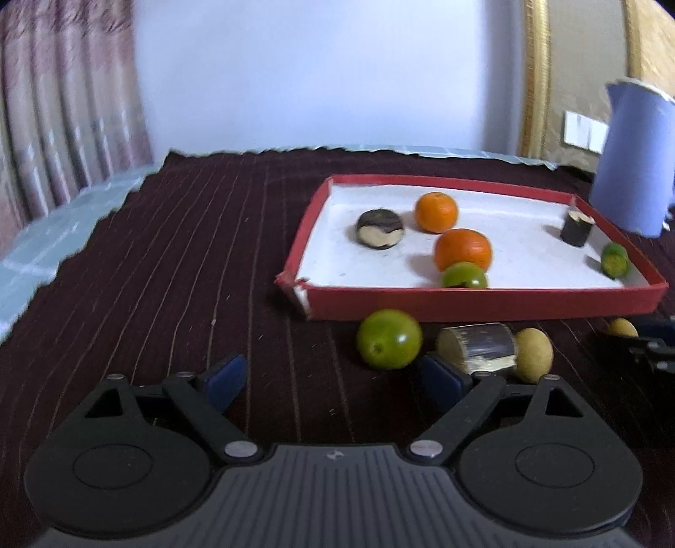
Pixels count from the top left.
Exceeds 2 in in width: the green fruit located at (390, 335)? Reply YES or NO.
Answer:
NO.
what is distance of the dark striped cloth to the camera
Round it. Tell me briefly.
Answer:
The range from the camera to the dark striped cloth is 9 in.
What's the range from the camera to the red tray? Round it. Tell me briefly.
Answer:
The depth of the red tray is 9 in.
